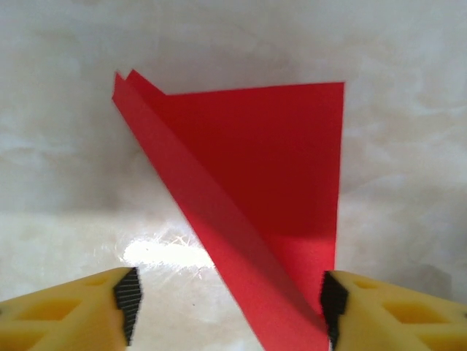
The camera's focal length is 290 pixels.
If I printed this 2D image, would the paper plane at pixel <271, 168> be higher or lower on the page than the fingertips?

higher

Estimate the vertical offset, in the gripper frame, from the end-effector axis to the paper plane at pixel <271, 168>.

25mm up

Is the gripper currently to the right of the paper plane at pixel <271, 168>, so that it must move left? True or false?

false

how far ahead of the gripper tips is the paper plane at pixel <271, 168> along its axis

35mm

